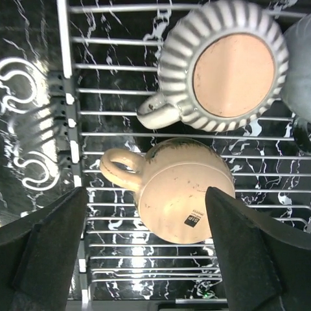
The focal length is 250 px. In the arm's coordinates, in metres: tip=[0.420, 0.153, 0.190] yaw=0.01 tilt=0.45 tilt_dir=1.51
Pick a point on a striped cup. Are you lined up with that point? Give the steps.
Striped cup: at (223, 65)
Going straight down, the gripper lands at: (141, 113)
Gap right in the picture ≈ 0.057 m
Gap up in the picture ≈ 0.064 m
Picture right, in the arm's axes = (cos(yaw), sin(yaw)) = (cos(0.01), sin(0.01)) = (1.000, 0.010)
Picture up, in the arm's axes = (-sin(yaw), cos(yaw)) = (-0.010, 1.000)
Move = gap right * picture right + gap up * picture up = 0.057 * (1.000, 0.010) + 0.064 * (-0.010, 1.000) = (0.056, 0.065) m
Goal = tip + move = (0.420, 0.153) + (0.056, 0.065) = (0.476, 0.218) m
Length of the move = sqrt(0.056^2 + 0.065^2) = 0.086 m
Lined up (within 0.02 m)? 0.086 >= 0.02, so no
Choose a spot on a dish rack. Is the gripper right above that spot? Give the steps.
Dish rack: at (65, 65)
Going straight down, the gripper lands at: (141, 113)
Gap right in the picture ≈ -0.065 m
Gap up in the picture ≈ 0.062 m
Picture right, in the arm's axes = (cos(yaw), sin(yaw)) = (cos(0.01), sin(0.01)) = (1.000, 0.010)
Picture up, in the arm's axes = (-sin(yaw), cos(yaw)) = (-0.010, 1.000)
Move = gap right * picture right + gap up * picture up = -0.065 * (1.000, 0.010) + 0.062 * (-0.010, 1.000) = (-0.066, 0.061) m
Goal = tip + move = (0.420, 0.153) + (-0.066, 0.061) = (0.354, 0.214) m
Length of the move = sqrt((-0.066)^2 + 0.061^2) = 0.090 m
Lined up (within 0.02 m)? 0.090 >= 0.02, so no
